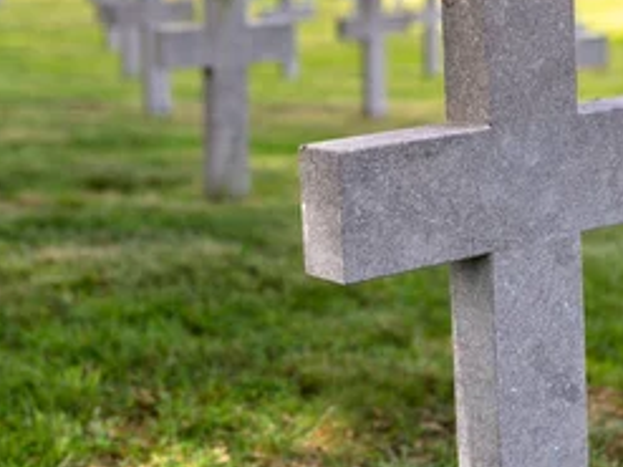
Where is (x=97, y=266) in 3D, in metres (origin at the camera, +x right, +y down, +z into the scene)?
(-0.73, 0.11, 4.96)

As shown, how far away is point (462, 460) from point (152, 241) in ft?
10.9

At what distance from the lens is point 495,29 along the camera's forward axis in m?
2.14

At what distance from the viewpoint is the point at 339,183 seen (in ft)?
6.56

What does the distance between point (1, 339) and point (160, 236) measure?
1520 mm

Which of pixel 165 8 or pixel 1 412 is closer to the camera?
pixel 1 412

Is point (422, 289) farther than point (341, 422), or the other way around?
point (422, 289)

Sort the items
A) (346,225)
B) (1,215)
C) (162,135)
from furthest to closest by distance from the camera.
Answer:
1. (162,135)
2. (1,215)
3. (346,225)

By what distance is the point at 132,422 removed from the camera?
3.55 metres

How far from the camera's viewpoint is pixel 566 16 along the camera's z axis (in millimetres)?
2249

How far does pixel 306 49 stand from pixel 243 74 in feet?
36.5

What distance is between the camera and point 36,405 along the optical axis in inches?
141

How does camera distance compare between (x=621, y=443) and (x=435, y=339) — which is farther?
(x=435, y=339)

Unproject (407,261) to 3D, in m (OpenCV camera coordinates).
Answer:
(0.14, 0.04, 2.09)

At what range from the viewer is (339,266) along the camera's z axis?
6.69ft

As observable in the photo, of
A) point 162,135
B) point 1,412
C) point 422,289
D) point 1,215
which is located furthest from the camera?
point 162,135

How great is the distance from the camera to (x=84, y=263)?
5000mm

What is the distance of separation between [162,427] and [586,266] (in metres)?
2.44

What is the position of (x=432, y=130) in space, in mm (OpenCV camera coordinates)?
(181, -155, 2154)

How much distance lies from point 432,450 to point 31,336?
1243mm

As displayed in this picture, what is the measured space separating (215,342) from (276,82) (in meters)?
10.1

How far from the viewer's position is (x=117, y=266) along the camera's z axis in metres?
4.97

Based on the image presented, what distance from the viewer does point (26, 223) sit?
18.9 feet
